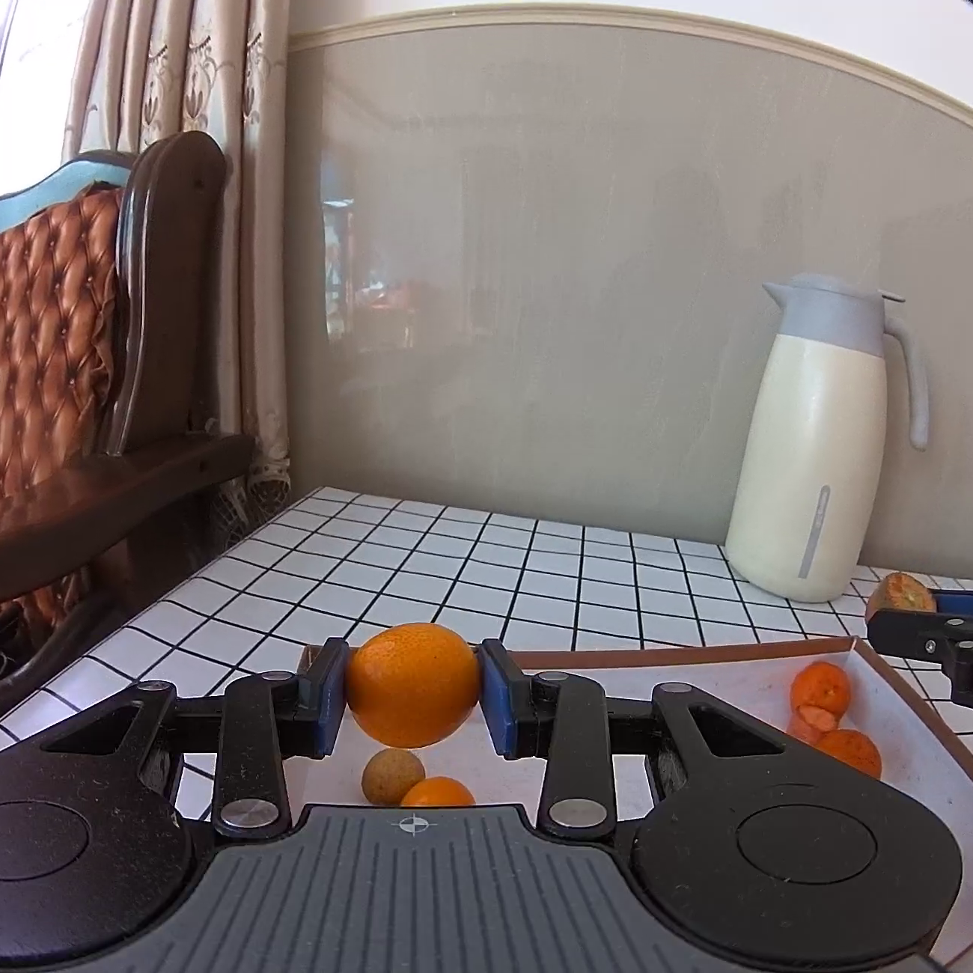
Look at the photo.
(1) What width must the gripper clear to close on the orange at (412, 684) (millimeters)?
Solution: 32
